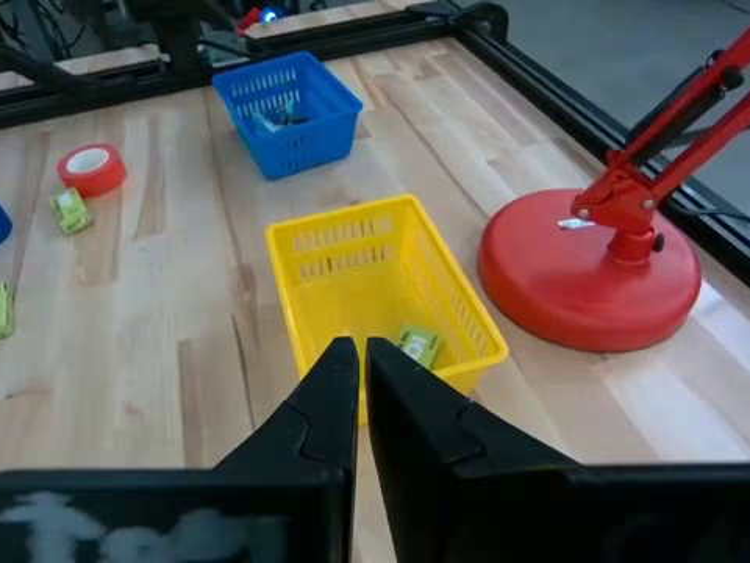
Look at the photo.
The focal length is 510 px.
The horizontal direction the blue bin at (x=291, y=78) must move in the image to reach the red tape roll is left.
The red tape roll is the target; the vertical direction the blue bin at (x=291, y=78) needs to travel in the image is down.
